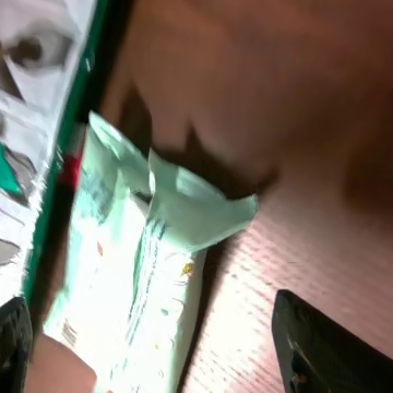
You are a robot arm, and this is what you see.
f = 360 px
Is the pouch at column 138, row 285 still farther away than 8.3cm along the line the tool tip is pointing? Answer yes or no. No.
